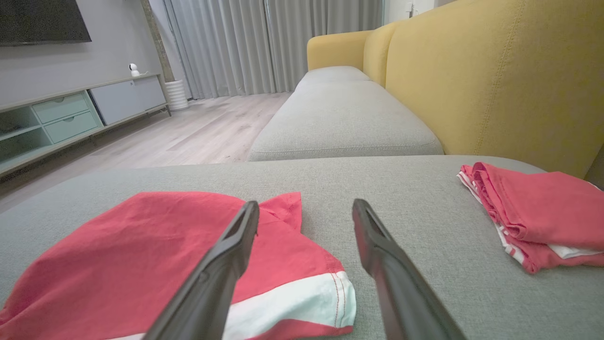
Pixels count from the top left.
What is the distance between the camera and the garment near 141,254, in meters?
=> around 0.216 meters
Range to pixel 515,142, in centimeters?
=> around 49.6 centimeters
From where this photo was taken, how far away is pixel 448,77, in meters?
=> around 0.631 meters
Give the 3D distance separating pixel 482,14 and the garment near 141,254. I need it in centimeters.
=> around 76.5 centimeters
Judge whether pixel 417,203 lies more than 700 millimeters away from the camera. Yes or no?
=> no
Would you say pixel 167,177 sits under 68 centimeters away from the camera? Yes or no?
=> yes
